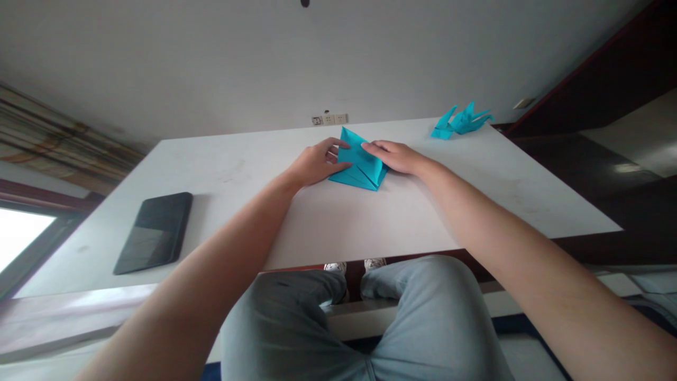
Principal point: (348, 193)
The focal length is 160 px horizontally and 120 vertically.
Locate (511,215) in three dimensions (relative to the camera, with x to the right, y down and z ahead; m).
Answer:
(0.214, 0.039, 0.215)

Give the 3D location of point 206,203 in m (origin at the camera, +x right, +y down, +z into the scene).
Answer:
(-0.270, 0.025, 0.310)

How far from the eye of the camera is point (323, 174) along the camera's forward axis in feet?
1.023

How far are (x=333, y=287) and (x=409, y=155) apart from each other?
2.275ft

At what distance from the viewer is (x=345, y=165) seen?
1.122ft

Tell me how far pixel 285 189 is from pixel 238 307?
1.161ft

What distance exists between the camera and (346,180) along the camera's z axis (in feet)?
1.077

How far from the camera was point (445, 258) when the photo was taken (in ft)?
1.350

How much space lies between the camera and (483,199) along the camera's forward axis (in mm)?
233

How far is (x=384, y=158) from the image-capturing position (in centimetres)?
31.0

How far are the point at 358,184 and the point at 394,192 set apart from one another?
0.234 ft

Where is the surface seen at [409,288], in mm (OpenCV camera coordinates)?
(156, 323, 422)

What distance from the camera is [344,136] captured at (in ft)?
1.116

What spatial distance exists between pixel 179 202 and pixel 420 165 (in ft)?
1.441

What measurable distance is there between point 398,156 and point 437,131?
0.193 meters

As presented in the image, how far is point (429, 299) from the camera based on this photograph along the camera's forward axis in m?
0.360

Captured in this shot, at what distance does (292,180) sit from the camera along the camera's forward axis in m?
0.266
